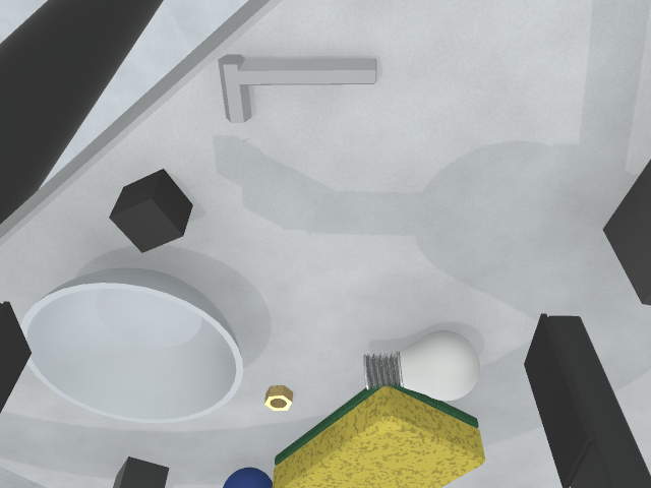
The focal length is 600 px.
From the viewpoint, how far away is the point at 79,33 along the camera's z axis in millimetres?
544

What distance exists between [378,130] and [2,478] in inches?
88.04

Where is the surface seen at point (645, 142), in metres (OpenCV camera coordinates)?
(0.115, -0.036, 0.215)

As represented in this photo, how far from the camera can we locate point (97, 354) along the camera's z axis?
28.0cm

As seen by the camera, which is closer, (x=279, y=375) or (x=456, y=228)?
(x=456, y=228)

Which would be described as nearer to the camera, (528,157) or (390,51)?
(390,51)

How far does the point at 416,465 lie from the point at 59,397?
194mm

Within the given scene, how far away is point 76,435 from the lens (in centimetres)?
34.8

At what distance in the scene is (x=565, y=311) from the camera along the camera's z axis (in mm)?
272

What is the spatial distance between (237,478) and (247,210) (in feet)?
0.62

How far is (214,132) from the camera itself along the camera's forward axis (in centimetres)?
21.5

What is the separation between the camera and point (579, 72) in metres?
0.20

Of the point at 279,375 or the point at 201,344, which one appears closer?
the point at 201,344

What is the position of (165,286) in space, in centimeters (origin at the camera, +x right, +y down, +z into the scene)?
(-6.2, 1.6, 23.0)

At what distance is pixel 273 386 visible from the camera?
1.024 ft

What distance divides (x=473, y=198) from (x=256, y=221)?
86 millimetres

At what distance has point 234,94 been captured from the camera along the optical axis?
0.20 m
